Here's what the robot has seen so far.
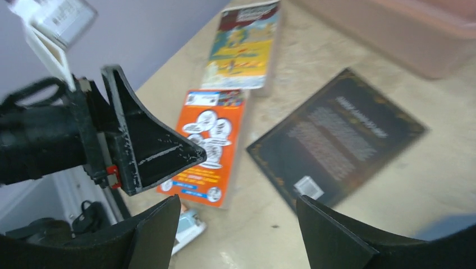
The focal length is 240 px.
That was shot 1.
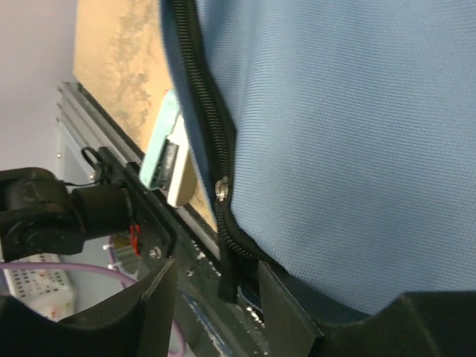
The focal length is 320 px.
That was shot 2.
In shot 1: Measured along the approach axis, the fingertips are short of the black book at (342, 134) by 17.8 cm.
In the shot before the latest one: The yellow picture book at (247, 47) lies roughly 36.6 cm from the fingertips.
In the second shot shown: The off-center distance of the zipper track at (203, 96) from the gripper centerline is 0.6 cm left.
